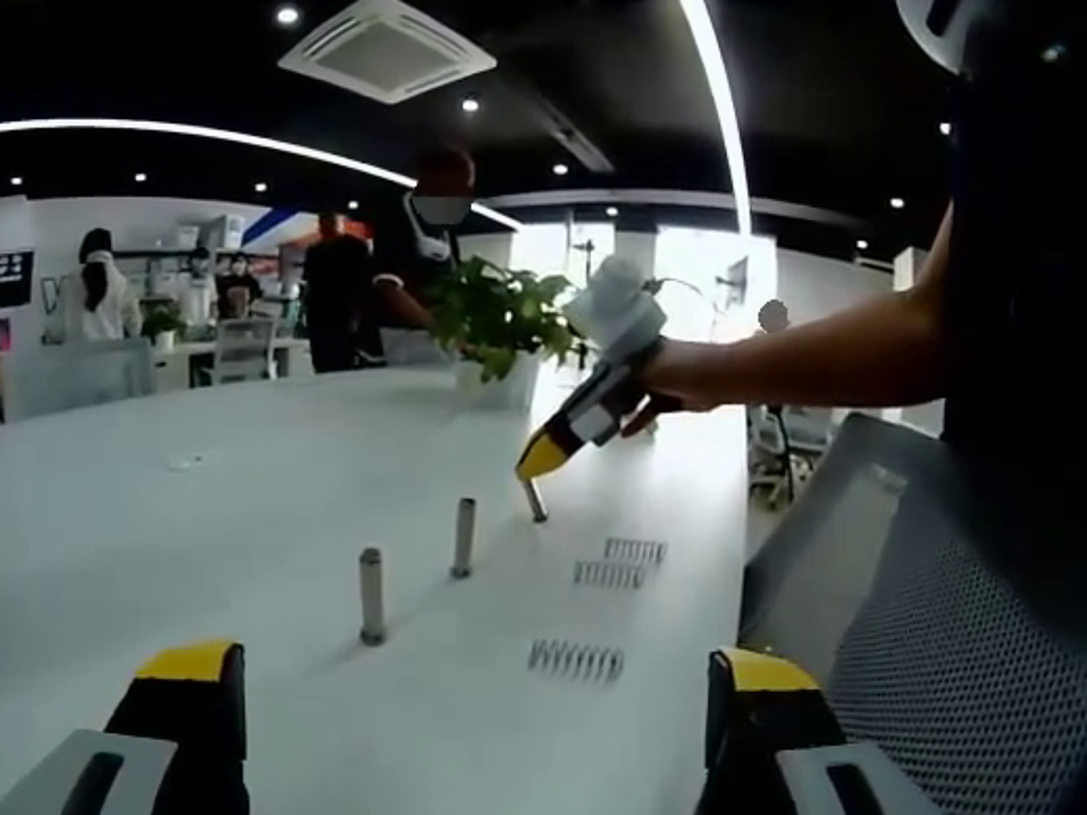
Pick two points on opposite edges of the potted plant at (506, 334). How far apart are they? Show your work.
True size ≈ 31.0 cm
Edge pixels: (436, 326), (577, 343)
Size in pixels = √((577 − 436)² + (343 − 326)²) = 142 px
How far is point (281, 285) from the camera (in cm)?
367.8
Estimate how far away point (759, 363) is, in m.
0.28
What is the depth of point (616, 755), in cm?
16.1
